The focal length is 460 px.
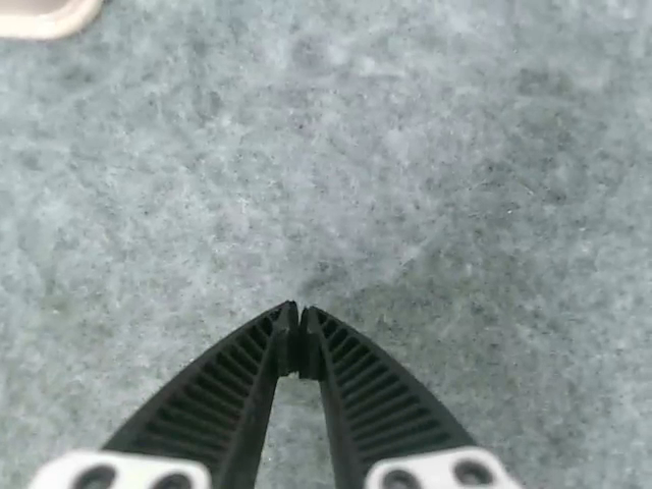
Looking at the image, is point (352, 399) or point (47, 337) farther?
point (47, 337)

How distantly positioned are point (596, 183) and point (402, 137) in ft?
0.198

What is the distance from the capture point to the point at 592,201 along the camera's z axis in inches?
5.57

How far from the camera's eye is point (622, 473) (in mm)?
137

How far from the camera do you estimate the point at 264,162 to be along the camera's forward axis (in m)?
0.145

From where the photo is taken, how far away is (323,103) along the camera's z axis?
14.5 centimetres

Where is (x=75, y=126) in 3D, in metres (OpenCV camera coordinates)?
(-0.077, -0.037, 0.147)

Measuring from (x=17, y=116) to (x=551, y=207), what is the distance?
170 millimetres

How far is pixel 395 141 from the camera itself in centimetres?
14.4

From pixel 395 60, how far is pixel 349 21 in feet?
0.063

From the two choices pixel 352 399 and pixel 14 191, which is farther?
pixel 14 191

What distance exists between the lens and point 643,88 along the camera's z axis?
0.470ft

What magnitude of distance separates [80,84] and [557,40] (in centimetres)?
15.0

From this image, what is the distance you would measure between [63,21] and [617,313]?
0.195m

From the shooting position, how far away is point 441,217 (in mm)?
142

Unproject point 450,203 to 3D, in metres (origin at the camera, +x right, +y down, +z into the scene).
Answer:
(0.040, -0.013, 0.142)

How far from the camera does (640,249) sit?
0.140 meters

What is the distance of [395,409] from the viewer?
3.55 inches

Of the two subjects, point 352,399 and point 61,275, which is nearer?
point 352,399

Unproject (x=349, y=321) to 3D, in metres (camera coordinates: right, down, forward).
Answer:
(0.009, 0.023, 0.141)

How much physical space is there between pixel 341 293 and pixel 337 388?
0.048 m
